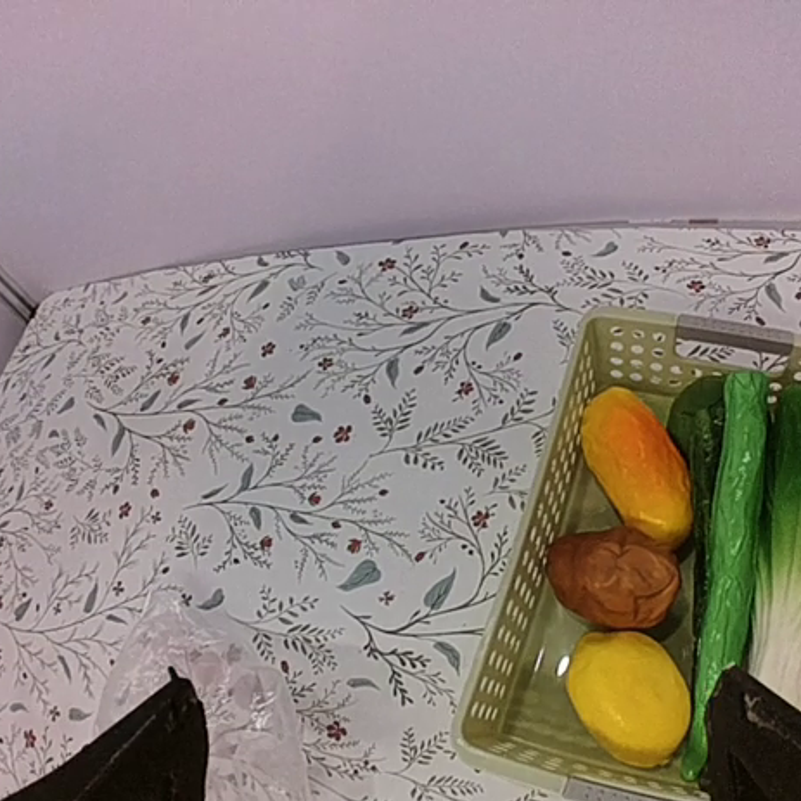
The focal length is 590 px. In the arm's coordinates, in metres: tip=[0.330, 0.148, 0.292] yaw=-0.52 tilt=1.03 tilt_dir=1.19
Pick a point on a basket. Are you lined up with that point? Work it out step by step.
Basket: at (519, 730)
Going straight down, the gripper lands at: (562, 735)
Gap right in the image ≈ -0.026 m
Gap up in the image ≈ 0.006 m
Image right, in the arm's axes = (cos(yaw), sin(yaw)) = (cos(-0.52), sin(-0.52)) = (0.868, -0.497)
Image up, in the arm's axes = (-sin(yaw), cos(yaw)) = (0.497, 0.868)
Move = gap right × image right + gap up × image up = -0.026 × (0.868, -0.497) + 0.006 × (0.497, 0.868) = (-0.020, 0.018) m
Target = tip + move = (0.330, 0.148) + (-0.020, 0.018) = (0.310, 0.166) m
Distance to move = √((-0.020)² + 0.018²) = 0.027 m
Lined up (within 0.02 m)? 0.027 ≥ 0.02, so no
